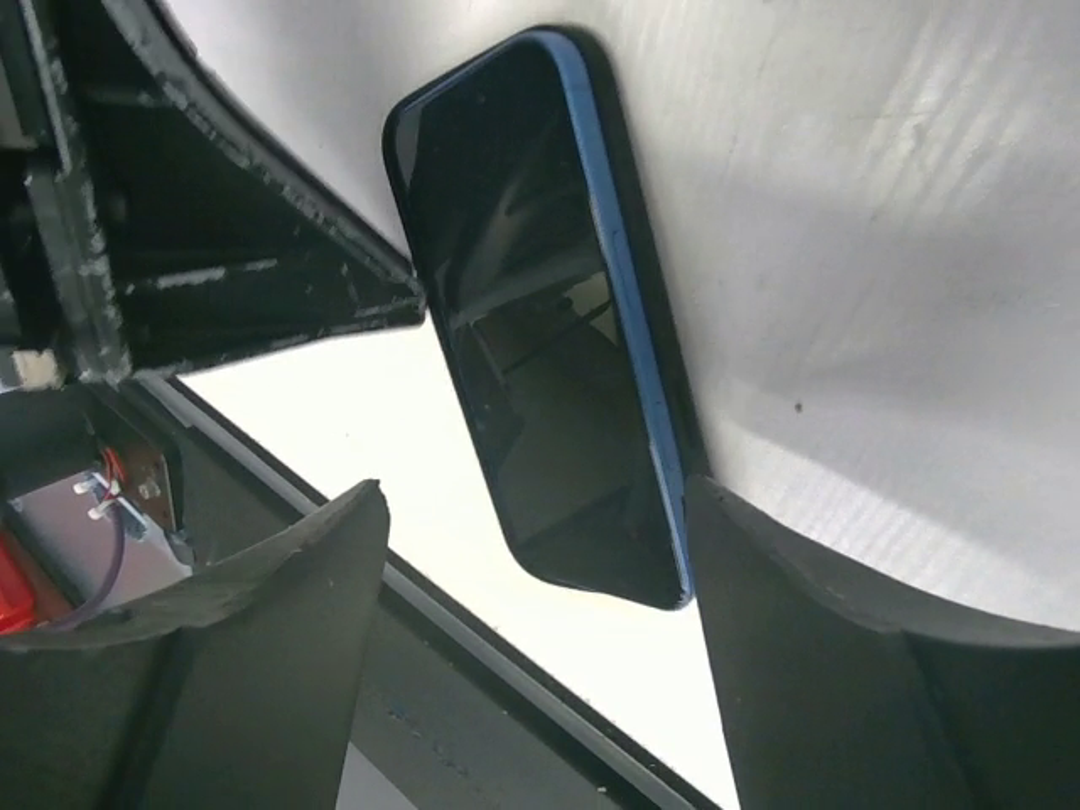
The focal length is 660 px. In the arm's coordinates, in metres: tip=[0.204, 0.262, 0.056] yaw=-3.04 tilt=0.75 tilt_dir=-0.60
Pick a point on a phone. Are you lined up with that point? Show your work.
Phone: at (512, 193)
Where the gripper would land if it went straight down: (608, 439)
Error right in the picture ≈ -0.030 m
Error up in the picture ≈ 0.060 m
Picture right, in the arm's axes = (cos(yaw), sin(yaw)) = (cos(-3.04), sin(-3.04)) = (-0.995, -0.101)
Picture up, in the arm's axes = (-sin(yaw), cos(yaw)) = (0.101, -0.995)
Move = error right * picture right + error up * picture up = -0.030 * (-0.995, -0.101) + 0.060 * (0.101, -0.995) = (0.036, -0.057) m
New position = tip + move = (0.204, 0.262) + (0.036, -0.057) = (0.240, 0.205) m
Length of the move = sqrt(0.036^2 + (-0.057)^2) = 0.067 m
Lined up (within 0.02 m)? 0.067 >= 0.02, so no
